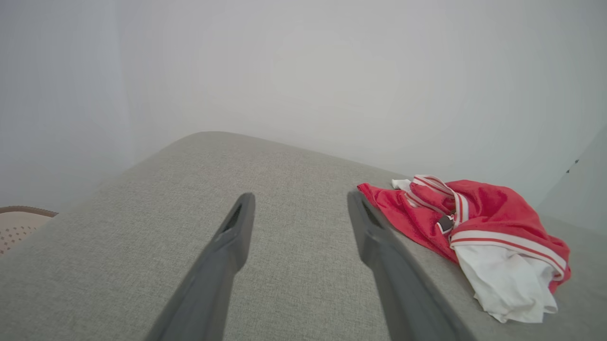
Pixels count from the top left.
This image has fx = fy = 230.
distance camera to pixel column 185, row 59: 61.4 centimetres.
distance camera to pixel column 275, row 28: 56.2 centimetres.
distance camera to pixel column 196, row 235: 26.3 centimetres.
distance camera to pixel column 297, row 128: 67.7 centimetres.
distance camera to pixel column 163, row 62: 62.2 centimetres.
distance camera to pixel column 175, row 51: 60.7 centimetres.
